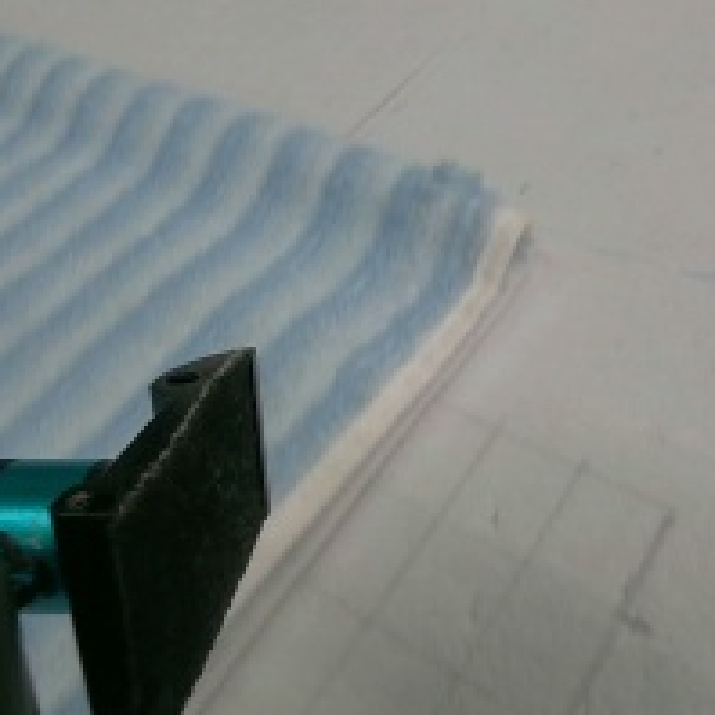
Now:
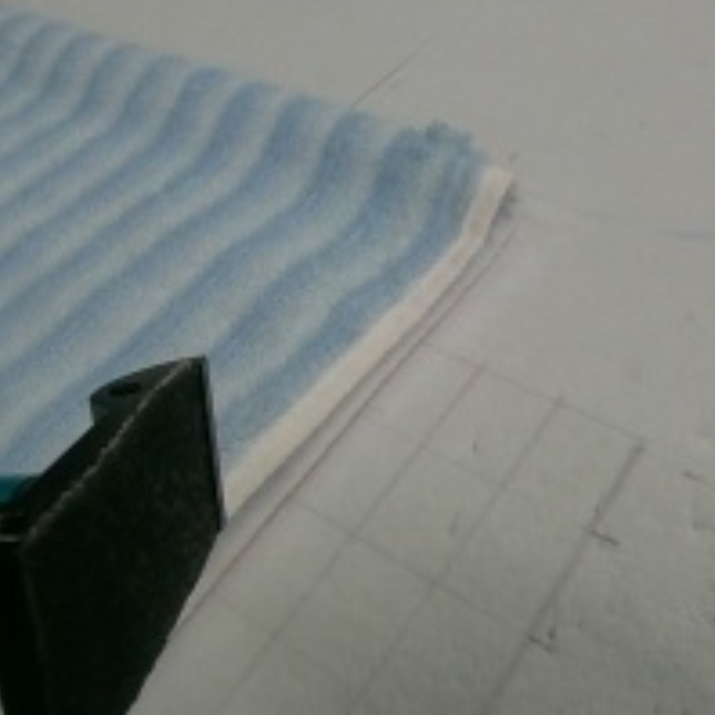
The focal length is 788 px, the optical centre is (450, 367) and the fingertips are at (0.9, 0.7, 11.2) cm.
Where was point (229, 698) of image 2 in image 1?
out of view
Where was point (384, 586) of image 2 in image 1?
[403, 681]
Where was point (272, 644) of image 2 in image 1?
out of view
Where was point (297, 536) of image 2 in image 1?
[310, 624]
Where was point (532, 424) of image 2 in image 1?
[554, 492]
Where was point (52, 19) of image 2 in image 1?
[33, 41]
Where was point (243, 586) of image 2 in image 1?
[254, 681]
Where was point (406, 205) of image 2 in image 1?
[414, 250]
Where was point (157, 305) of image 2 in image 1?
[153, 364]
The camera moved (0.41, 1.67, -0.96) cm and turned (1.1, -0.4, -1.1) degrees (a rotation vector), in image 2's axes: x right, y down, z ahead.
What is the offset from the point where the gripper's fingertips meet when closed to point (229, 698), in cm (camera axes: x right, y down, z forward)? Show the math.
In image 1: out of view, so can't triangulate
Estimated depth ≈ 13.5 cm
Right of the camera = (x - centre x) × depth / focal length = (229 - 450) × 13.5 / 788 = -3.8 cm
Down from the camera = (y - centre y) × depth / focal length = (698 - 367) × 13.5 / 788 = 5.7 cm
From the fingertips = (right, down, depth) - fingertips = (-3.8, 5.7, 13.5) - (0.9, 0.7, 11.2) = (-4.7, 5.0, 2.3) cm
If I closed now, would that point be between the fingertips? no
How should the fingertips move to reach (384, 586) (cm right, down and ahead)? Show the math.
In image 1: (403, 681)
Lens distortion: small
Corrected for the turn = (403, 681) rotated by (-1.1, 0.4, 1.1) degrees = (402, 698)
Shift in y = 698 - 586 = 112 px
Pixels from centre = 698 - 367 = 331 px
Depth = (focal length × move down - pixels from centre × move ahead) / shift = (788 × 1.67 - 331 × (-0.96)) / 112 = (1315.96 - (-317.76)) / 112 = 1633.72 / 112 = 14.6 cm
Right of the camera = (x - centre x) × depth / focal length = (384 - 450) × 14.6 / 788 = -1.2 cm
Down from the camera = (y - centre y) × depth / focal length = (586 - 367) × 14.6 / 788 = 4.1 cm
From the fingertips = (right, down, depth) - fingertips = (-1.2, 4.1, 14.6) - (0.9, 0.7, 11.2) = (-2.1, 3.4, 3.4) cm
If I closed now, would that point be between the fingertips? no
